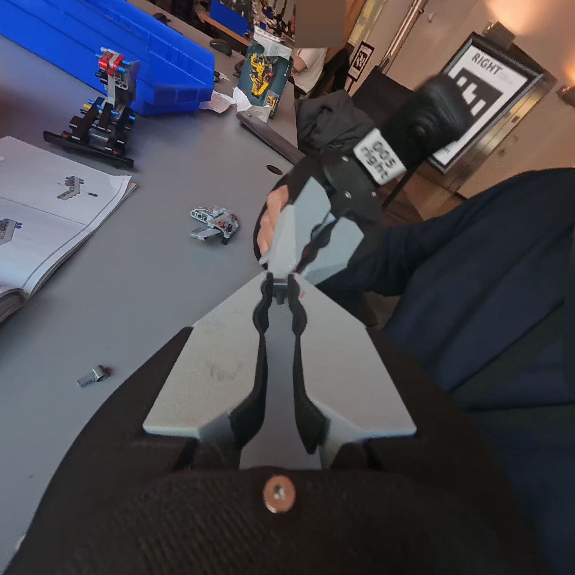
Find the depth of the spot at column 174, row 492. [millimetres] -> approx. 47 mm
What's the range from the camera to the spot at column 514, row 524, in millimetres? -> approx. 48 mm
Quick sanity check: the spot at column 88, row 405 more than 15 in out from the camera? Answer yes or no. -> no
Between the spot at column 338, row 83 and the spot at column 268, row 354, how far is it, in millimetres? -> approx. 3287 mm
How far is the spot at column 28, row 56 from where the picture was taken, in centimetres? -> approx. 44.2 cm
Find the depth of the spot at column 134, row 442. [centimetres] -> approx. 5.9 cm
